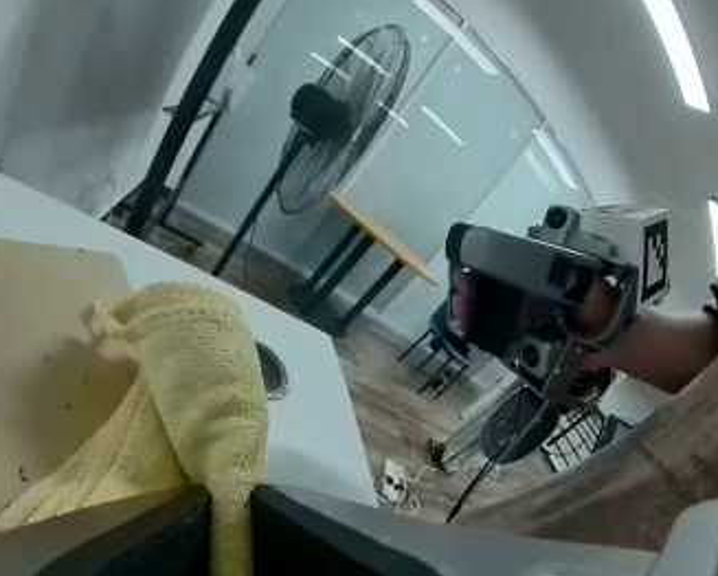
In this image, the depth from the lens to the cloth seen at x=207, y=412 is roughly 0.098 meters.
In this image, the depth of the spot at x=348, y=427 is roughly 0.296 meters.
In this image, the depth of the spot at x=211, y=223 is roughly 2.521 meters.
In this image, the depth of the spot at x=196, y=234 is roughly 2.168 meters.
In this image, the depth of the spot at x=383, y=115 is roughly 2.613 meters.
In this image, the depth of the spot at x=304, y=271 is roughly 2.995 meters.
